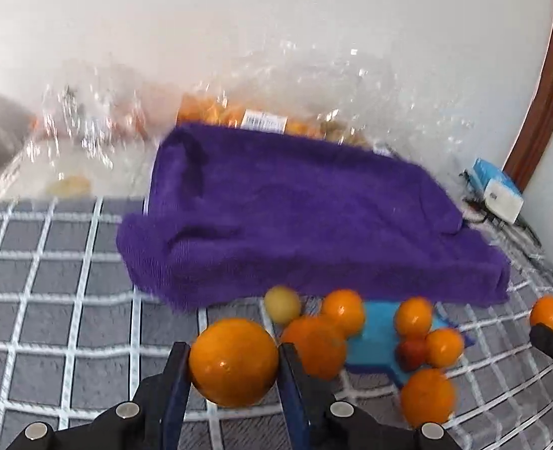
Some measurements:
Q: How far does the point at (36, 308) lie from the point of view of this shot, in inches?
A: About 6.0 inches.
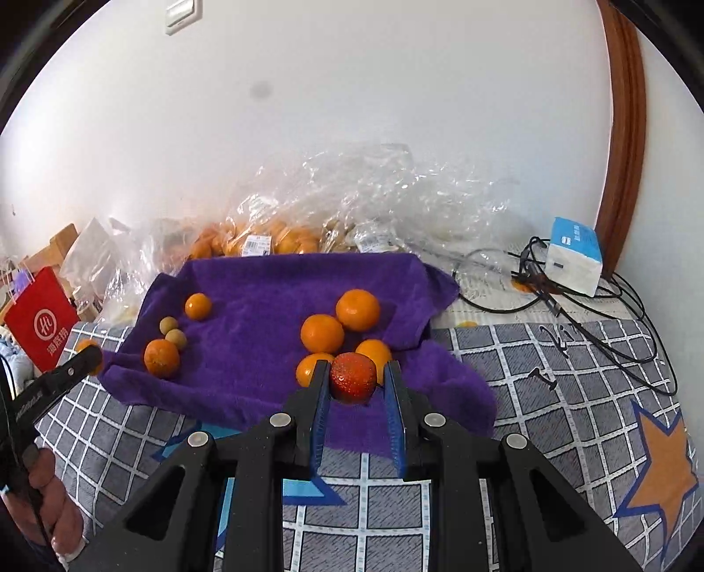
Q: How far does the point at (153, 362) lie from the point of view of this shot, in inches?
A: About 8.2 inches.
